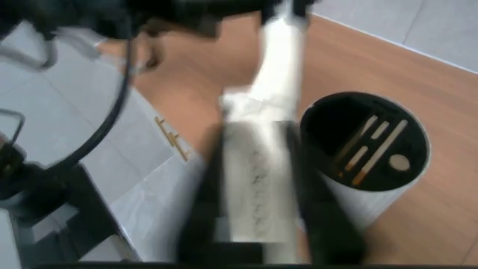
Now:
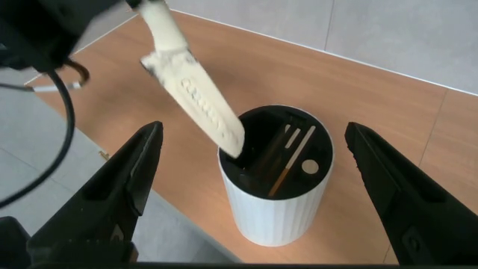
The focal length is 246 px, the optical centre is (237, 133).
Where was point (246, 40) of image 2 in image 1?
[313, 25]
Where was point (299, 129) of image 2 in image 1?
[387, 122]
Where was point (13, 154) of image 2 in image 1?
[77, 109]
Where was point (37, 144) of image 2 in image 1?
[98, 103]
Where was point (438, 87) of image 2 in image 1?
out of view
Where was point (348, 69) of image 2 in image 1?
[428, 68]
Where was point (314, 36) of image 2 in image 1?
[395, 27]
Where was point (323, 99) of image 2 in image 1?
[394, 96]
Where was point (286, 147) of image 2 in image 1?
[372, 138]
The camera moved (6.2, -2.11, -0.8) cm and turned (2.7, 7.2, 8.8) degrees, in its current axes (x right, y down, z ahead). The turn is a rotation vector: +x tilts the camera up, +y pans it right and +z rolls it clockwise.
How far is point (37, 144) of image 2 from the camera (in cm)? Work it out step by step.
In image 1: (98, 103)
Lens distortion: small
With the camera's turn undone = (98, 103) rotated by (-2.7, -7.2, -8.8) degrees = (52, 138)
Disparity in x = 52 - 37 = 15 px
Pixels from centre = 52 - 237 = -185 px
Depth = (focal length * move right - pixels from centre * move ahead) / disparity = (246 * 6.2 - (-185) * (-0.8)) / 15 = (1525.2 - 148) / 15 = 1377.2 / 15 = 91.8 cm
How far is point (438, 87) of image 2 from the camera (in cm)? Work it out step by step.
In image 1: out of view, so can't triangulate
Depth by eye ≈ 59.7 cm
